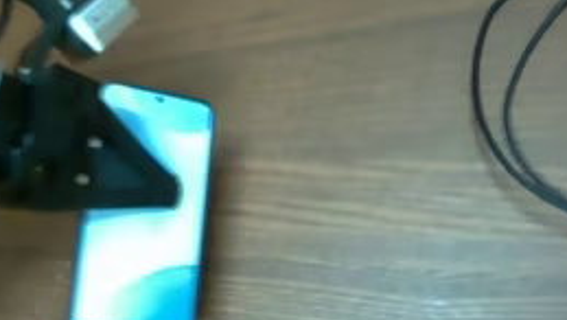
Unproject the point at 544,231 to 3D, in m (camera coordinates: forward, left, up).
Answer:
(0.458, -0.163, -0.045)

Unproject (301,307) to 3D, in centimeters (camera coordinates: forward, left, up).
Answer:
(46.7, -1.1, -9.7)

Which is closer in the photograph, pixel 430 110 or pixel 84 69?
pixel 430 110

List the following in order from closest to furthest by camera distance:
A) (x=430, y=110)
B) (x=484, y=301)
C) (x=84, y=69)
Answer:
(x=484, y=301) < (x=430, y=110) < (x=84, y=69)

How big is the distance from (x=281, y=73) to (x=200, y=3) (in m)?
0.095

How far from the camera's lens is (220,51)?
54.5 cm

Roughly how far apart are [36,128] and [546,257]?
1.032ft

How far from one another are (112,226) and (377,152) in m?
0.191

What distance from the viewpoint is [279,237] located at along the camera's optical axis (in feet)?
1.595

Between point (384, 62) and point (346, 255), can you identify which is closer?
point (346, 255)

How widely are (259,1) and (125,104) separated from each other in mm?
185

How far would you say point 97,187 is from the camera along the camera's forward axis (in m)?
0.376

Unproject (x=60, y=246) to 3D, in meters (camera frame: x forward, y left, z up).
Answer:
(0.512, 0.164, -0.064)

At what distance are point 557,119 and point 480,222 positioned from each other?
8.7 cm

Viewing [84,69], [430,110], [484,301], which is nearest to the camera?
[484,301]

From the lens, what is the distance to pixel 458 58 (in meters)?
0.508

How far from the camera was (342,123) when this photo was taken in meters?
0.506

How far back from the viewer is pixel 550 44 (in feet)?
1.638

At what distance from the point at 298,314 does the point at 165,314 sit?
0.097 metres

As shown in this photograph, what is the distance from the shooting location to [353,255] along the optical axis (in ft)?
1.553

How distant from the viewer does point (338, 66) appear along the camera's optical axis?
522 mm

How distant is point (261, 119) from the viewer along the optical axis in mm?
519
